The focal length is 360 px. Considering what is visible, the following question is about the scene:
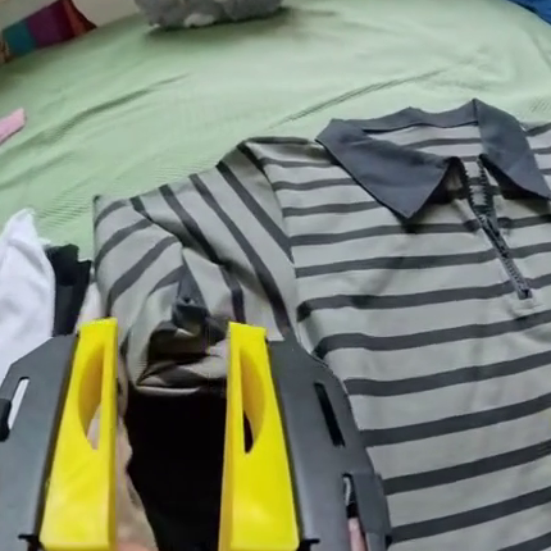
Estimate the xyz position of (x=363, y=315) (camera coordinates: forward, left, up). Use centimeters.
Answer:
(29.6, -7.3, -3.1)

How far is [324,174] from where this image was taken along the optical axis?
0.40 m

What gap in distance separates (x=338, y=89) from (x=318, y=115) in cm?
10.0

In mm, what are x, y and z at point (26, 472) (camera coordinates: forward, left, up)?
(54, 50, -40)

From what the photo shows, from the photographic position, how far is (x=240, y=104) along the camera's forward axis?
53.9cm

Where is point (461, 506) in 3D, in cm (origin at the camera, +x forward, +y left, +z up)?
(21.9, -15.1, -15.8)

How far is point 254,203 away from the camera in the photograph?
384mm

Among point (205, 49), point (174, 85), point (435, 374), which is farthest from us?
point (205, 49)

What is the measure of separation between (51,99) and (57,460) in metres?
0.92

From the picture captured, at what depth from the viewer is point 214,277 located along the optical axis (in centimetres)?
30.9

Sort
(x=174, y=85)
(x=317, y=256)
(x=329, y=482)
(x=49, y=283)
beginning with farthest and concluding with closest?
(x=174, y=85) → (x=317, y=256) → (x=49, y=283) → (x=329, y=482)

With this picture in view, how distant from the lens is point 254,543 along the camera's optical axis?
56mm

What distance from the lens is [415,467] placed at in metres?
0.24

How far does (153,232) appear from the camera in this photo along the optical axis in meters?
0.33

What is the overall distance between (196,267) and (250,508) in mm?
269

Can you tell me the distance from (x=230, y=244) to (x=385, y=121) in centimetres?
28.9

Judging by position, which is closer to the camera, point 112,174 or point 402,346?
point 402,346

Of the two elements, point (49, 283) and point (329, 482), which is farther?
point (49, 283)

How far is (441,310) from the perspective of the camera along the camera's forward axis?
0.31 m

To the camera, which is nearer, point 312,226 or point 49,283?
point 49,283

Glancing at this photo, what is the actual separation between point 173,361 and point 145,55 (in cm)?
86.0

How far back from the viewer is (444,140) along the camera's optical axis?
0.43 meters

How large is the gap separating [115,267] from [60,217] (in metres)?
0.25
